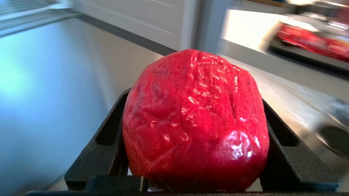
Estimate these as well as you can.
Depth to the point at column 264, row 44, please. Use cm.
43.3 centimetres
